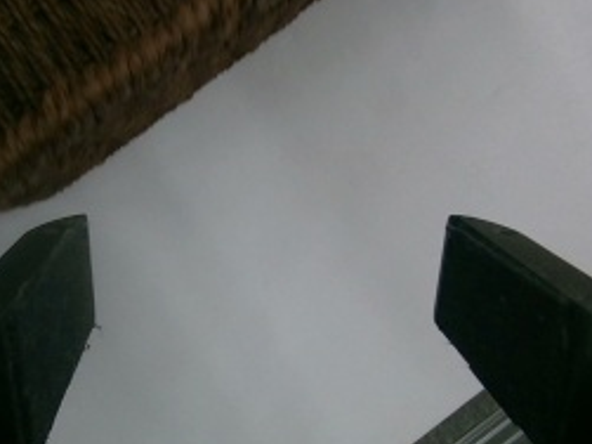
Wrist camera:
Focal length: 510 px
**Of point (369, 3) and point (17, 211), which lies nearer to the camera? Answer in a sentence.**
The nearer one is point (17, 211).

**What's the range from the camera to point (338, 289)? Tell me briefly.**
Around 249 mm.

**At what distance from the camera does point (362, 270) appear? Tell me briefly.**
Roughly 251 mm.

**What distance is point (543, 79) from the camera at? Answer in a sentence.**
Its depth is about 266 mm.

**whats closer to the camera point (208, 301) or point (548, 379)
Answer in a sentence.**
Point (548, 379) is nearer.

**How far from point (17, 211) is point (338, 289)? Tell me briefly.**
Roughly 149 mm.

